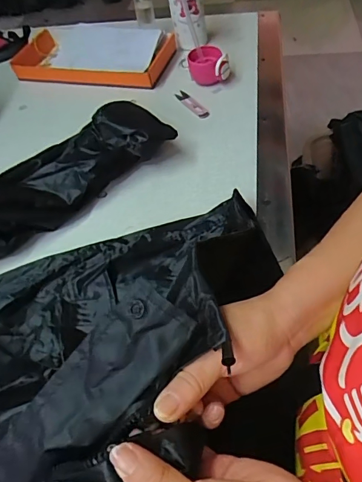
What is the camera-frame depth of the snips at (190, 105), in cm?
78.0
